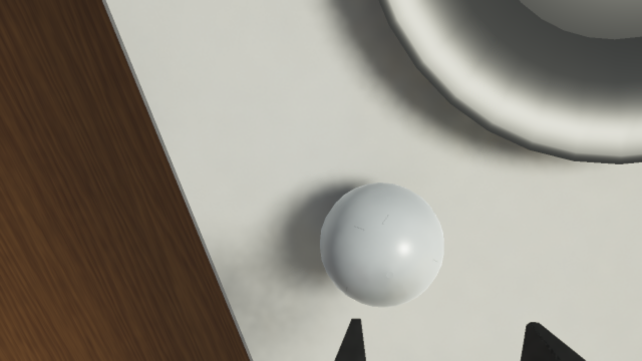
Which is the closer of the two, the point at <466, 159> or the ball at <381, 245>? Answer: The ball at <381, 245>.
Depth reading at the point at <228, 269>? Answer: 8.0 inches.
depth of the point at <257, 331> Answer: 8.4 inches.
Next, the distance between the ball at <381, 245> and the point at <228, 39>. Answer: 3.4 inches.
How far is the point at <550, 249> from me, looking through this camera? Answer: 7.9 inches.
Between the point at <228, 39> and the point at <303, 317>, which is at greater depth? Answer: The point at <303, 317>.
Camera distance of the point at <401, 299>? Answer: 6.4 inches.
The point at <401, 299> from the point at <466, 159>, distance? Answer: 2.4 inches.
